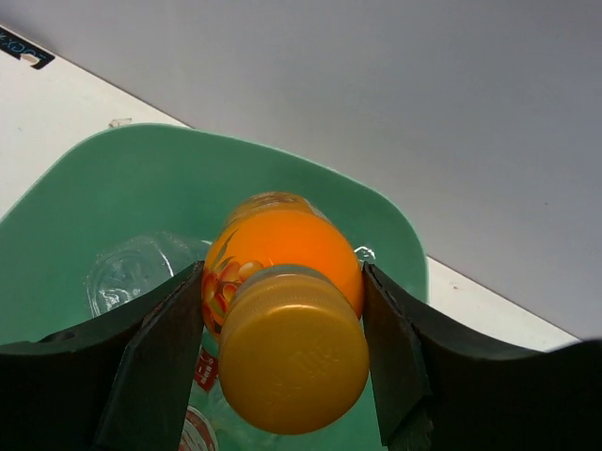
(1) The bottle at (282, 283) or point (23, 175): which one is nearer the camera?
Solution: the bottle at (282, 283)
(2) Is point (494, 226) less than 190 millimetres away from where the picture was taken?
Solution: no
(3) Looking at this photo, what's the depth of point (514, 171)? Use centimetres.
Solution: 32.8 centimetres
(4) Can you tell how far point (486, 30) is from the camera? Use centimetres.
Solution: 25.3 centimetres
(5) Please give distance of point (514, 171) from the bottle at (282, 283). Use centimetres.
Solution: 31.1 centimetres
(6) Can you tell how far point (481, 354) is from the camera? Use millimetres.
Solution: 60 millimetres
